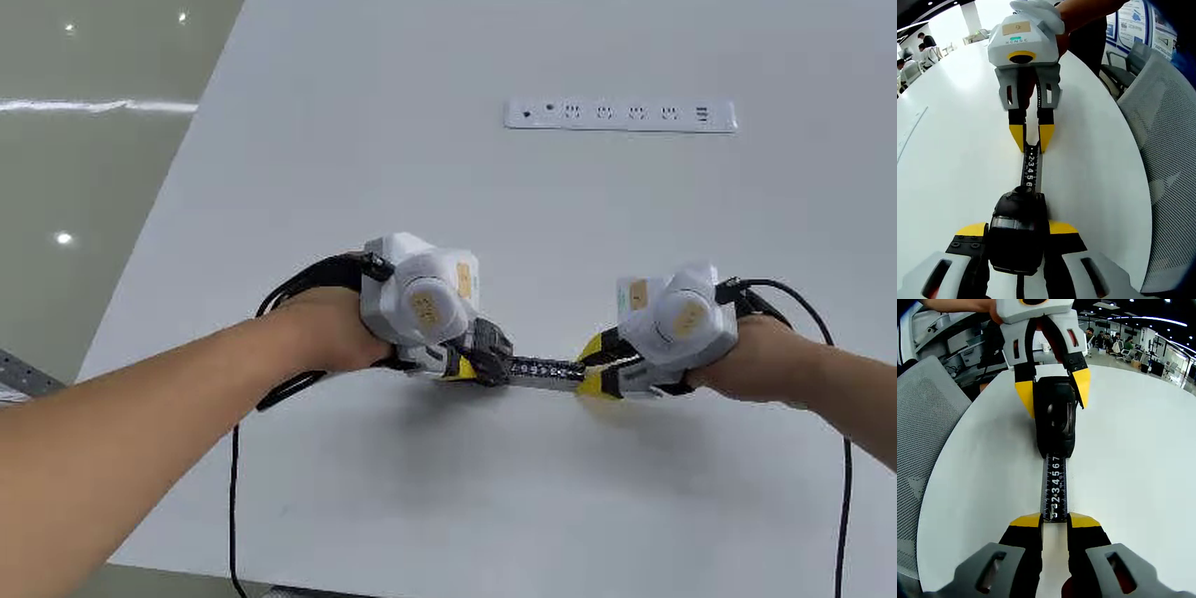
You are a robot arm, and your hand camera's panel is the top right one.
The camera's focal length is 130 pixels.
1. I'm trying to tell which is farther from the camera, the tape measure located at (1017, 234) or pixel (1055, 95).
pixel (1055, 95)
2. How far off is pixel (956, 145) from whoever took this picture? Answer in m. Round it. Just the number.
0.21
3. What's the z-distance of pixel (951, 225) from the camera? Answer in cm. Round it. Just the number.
13
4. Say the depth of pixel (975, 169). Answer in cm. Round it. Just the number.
19
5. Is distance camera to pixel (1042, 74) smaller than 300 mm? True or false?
true
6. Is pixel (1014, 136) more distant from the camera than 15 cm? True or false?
true
